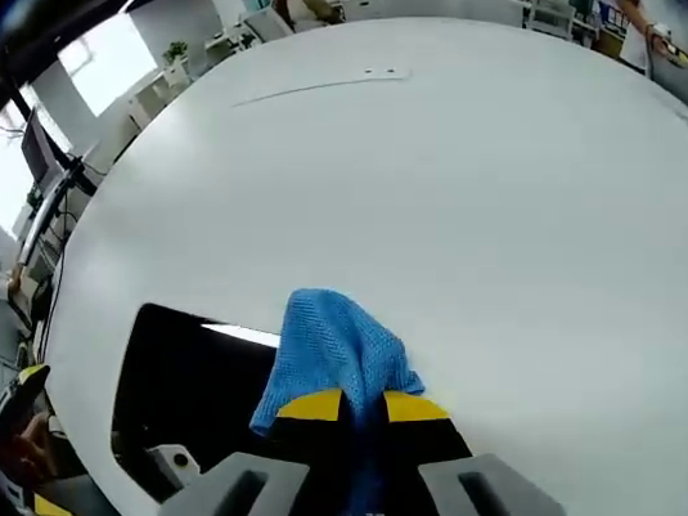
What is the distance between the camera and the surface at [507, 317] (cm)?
13.0 cm

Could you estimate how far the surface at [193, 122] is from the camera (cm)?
39.6 cm

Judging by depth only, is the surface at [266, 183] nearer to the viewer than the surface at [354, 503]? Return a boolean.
false

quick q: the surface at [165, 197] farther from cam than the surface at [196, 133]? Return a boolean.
false

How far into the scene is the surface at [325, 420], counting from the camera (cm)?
7.9 cm

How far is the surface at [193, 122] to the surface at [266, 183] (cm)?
31.9 cm

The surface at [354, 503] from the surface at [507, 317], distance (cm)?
12.2 cm

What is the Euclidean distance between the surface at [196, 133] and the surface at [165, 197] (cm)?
15.3 cm

